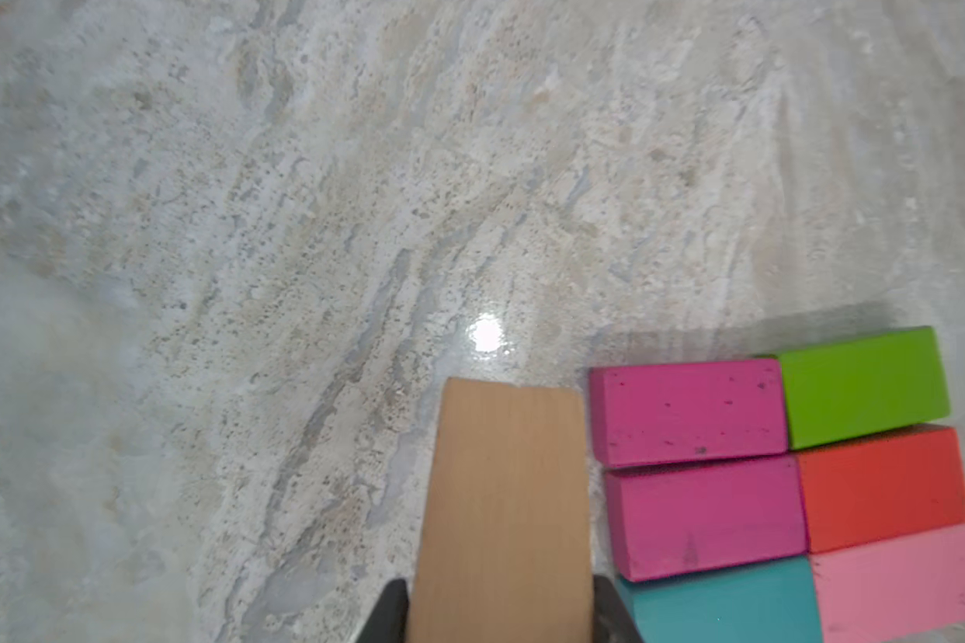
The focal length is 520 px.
The green brick located at (868,385): how far in front of the fingers, along the direction the hand points? Roughly is fine. Say it as you would aloud. Answer: eight centimetres
The magenta brick located at (702,411): how far in front of the fingers, along the direction the hand points? Roughly is fine. Say it as you would aloud. Answer: seven centimetres
Determine the left-right offset of the green brick located at (868,385) from the fingertips. Roughly is fine. Say it as you would aloud. Answer: right: twelve centimetres
From the wrist camera view, is the magenta brick located at (702,411) on the gripper's left side? (yes/no) Answer: no
